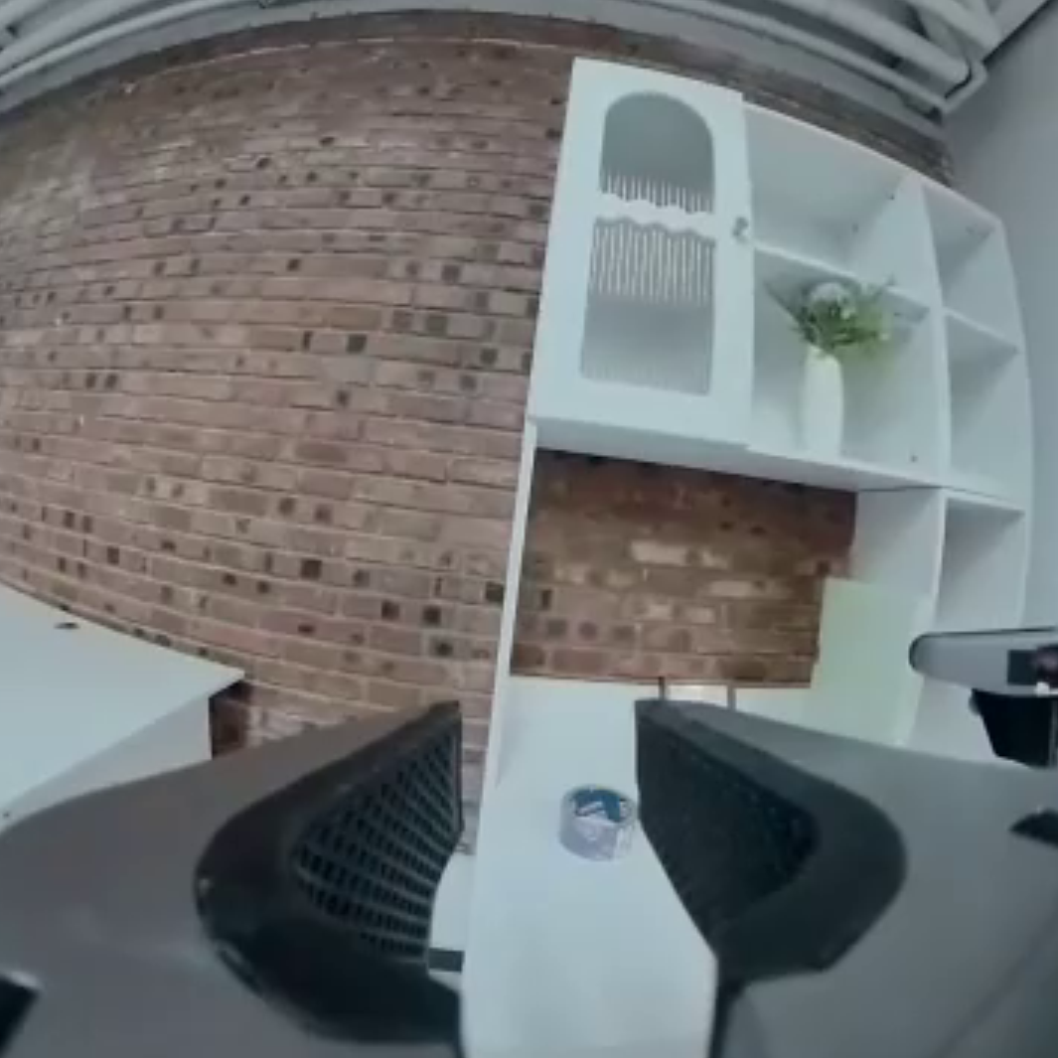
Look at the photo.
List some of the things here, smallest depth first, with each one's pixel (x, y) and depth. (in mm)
- blue tape roll: [597, 824], 434 mm
- white cabinet: [645, 308], 594 mm
- green potted plant: [835, 320], 631 mm
- white vase: [821, 391], 680 mm
- white cabinet: [892, 397], 743 mm

